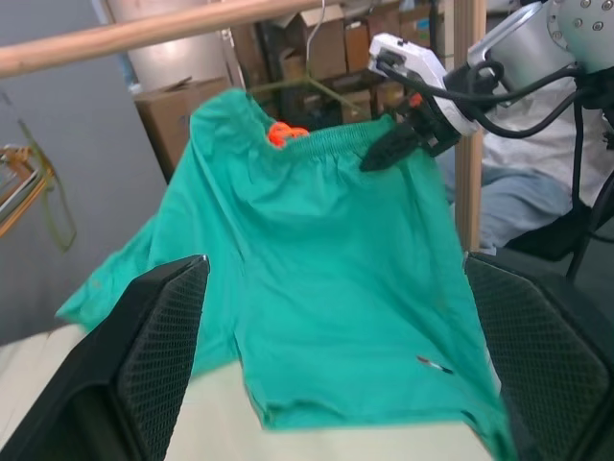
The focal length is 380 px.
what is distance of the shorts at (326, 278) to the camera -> The camera is 43.7 centimeters from the shorts at (326, 278).
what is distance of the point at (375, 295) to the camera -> The camera is 41.5 centimeters from the point at (375, 295).
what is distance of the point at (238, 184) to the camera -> The camera is 44.3 centimeters from the point at (238, 184).
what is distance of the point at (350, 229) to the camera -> The camera is 42.7 centimeters from the point at (350, 229).
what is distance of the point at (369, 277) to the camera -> The camera is 42.3 centimeters from the point at (369, 277).
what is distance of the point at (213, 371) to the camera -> The camera is 38.3 centimeters from the point at (213, 371).
